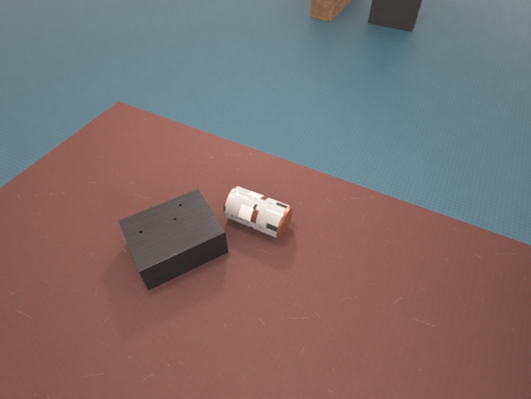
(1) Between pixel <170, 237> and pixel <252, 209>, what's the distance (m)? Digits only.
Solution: 0.156
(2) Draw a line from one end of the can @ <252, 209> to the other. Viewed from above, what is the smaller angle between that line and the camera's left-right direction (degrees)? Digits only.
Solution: 27
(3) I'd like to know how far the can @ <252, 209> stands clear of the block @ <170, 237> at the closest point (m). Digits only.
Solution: 0.025
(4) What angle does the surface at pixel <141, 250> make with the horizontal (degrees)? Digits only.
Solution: 0
